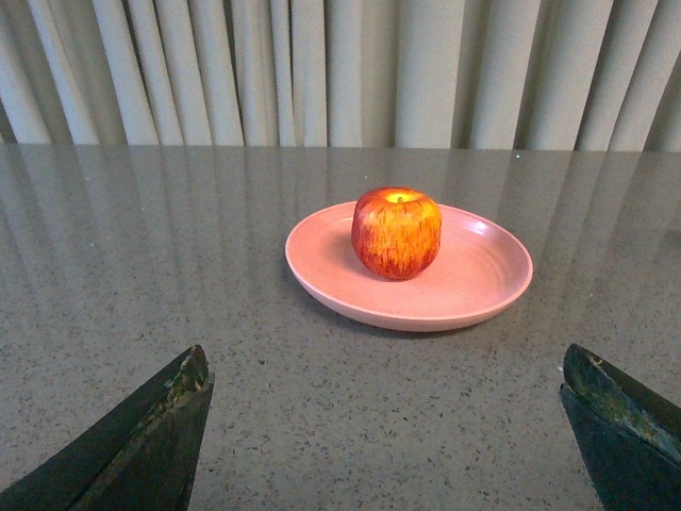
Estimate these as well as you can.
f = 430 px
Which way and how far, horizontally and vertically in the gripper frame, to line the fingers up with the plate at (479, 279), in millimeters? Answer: You'd move 103 mm right and 112 mm down.
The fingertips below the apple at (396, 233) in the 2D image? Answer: Yes.
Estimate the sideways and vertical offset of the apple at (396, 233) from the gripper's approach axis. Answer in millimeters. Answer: Move 32 mm right and 66 mm down.
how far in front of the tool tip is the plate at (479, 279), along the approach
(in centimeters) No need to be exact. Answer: 21 cm forward.
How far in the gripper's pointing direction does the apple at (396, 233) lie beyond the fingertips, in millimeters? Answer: 197 mm ahead.
